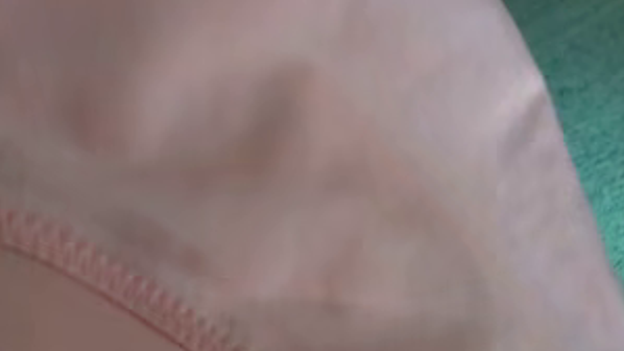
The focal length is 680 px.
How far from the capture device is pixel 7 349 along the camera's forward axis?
76 mm

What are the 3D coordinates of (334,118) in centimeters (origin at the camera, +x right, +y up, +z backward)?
(0.3, 0.9, -11.3)

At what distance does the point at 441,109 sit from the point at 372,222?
0.023m

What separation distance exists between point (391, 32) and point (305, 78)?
0.017 meters

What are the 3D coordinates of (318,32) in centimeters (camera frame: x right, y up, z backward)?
(0.1, 2.2, -11.0)

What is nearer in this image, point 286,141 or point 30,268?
point 30,268

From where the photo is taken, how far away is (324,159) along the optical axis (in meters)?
0.112

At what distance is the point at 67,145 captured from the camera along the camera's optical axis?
0.086m

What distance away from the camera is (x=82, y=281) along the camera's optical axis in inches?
3.15

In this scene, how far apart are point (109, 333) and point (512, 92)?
3.28 inches

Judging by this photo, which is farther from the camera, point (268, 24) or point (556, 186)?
point (556, 186)

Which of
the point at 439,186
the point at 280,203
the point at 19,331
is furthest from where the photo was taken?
the point at 439,186

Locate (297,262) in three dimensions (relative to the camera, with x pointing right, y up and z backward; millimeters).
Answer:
(-2, -13, -105)

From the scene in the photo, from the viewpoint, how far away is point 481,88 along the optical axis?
0.125m

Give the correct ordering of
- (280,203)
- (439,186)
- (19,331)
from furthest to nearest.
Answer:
1. (439,186)
2. (280,203)
3. (19,331)

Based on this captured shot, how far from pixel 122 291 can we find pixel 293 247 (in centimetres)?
3.1

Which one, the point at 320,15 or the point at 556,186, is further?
the point at 556,186

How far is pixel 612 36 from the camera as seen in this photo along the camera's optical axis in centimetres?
19.2

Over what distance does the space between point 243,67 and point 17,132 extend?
35 millimetres

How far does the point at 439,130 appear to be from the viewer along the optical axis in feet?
0.406

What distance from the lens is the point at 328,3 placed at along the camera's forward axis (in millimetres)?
110

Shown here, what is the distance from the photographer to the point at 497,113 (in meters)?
0.127
